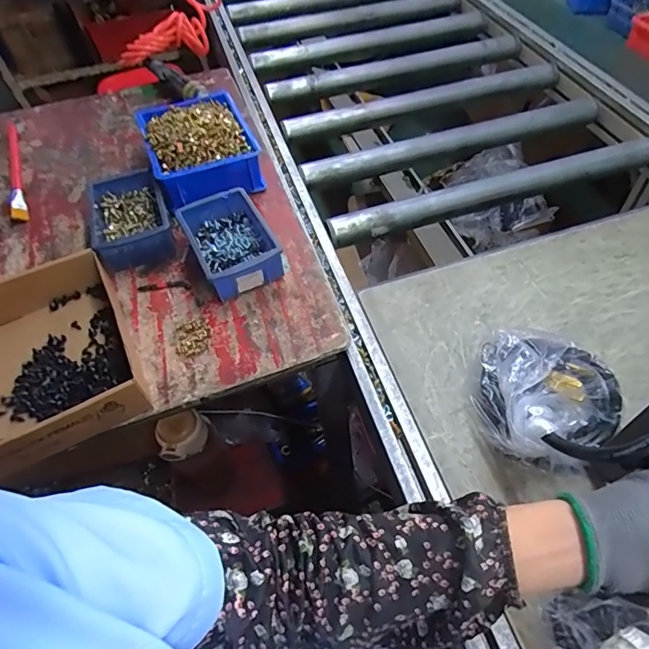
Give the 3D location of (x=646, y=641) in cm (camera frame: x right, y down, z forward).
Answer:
(18.2, 17.9, 25.5)

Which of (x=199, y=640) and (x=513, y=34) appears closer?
(x=199, y=640)

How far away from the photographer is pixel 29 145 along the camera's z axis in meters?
0.84

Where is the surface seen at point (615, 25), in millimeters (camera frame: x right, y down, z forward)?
(652, -670, 1000)

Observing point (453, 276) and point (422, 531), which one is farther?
point (453, 276)

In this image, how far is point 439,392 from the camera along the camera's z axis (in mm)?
511

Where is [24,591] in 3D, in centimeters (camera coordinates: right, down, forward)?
(-11.6, 10.3, 18.7)

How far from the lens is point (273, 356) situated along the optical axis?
528 millimetres

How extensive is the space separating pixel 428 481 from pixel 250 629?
216mm

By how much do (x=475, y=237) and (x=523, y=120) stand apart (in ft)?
1.15

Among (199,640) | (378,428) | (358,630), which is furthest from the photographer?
(378,428)

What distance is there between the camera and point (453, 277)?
608 millimetres

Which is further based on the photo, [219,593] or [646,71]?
[646,71]

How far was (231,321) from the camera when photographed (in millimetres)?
562

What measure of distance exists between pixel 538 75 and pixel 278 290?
2.544 feet

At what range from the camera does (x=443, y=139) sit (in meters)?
0.81

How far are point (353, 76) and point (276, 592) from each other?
3.336 feet

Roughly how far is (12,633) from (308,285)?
1.463 feet

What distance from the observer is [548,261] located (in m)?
0.61

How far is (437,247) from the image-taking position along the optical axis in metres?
1.03

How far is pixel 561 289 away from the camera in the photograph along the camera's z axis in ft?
1.91

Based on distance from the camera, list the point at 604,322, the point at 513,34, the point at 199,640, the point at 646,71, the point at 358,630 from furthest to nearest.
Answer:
1. the point at 513,34
2. the point at 646,71
3. the point at 604,322
4. the point at 358,630
5. the point at 199,640

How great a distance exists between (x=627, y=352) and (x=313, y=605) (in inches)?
17.31
